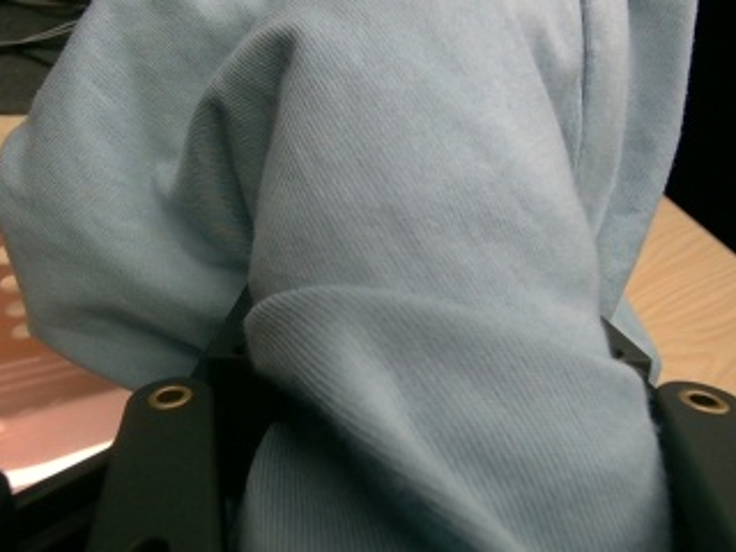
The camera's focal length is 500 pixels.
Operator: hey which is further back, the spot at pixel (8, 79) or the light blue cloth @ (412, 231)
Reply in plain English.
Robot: In this photo, of the spot at pixel (8, 79) and the light blue cloth @ (412, 231), the more distant one is the spot at pixel (8, 79).
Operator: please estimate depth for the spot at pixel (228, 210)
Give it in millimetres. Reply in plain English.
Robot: The spot at pixel (228, 210) has a depth from the camera of 91 millimetres.
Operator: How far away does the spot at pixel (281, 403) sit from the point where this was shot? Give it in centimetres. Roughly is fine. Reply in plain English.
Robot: The depth of the spot at pixel (281, 403) is 7 centimetres.
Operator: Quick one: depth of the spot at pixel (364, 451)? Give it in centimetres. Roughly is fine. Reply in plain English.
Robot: Seen from the camera, the spot at pixel (364, 451) lies at a depth of 6 centimetres.
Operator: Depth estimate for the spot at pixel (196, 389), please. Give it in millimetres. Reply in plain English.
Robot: The distance between the lens and the spot at pixel (196, 389) is 73 millimetres.
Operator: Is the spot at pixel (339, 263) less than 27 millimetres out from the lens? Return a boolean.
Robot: False
